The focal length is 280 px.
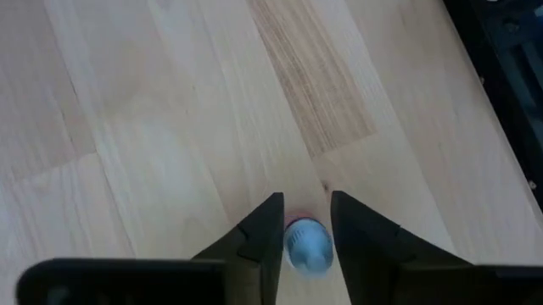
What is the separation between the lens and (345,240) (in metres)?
0.086

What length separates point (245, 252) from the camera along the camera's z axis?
0.198 feet

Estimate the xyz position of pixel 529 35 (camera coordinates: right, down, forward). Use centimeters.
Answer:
(12.0, -5.7, 12.8)

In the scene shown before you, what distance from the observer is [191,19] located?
138 millimetres

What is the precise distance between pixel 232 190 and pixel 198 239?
0.028 meters

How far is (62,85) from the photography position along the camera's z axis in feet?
0.439

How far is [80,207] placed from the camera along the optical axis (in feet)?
0.423

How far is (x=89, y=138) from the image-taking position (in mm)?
132

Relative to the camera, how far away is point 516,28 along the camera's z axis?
128mm

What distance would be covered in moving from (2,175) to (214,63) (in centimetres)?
11.4

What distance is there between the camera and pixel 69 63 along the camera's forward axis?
0.442ft

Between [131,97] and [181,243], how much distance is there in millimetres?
75

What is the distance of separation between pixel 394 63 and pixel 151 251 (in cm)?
15.0

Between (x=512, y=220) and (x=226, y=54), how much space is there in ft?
0.531

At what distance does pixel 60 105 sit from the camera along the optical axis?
0.436 feet

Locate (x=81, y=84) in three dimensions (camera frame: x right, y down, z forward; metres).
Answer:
(-0.095, -0.035, 0.134)

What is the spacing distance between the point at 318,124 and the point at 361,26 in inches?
2.20

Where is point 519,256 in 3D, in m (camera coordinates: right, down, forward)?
(0.118, 0.049, 0.131)
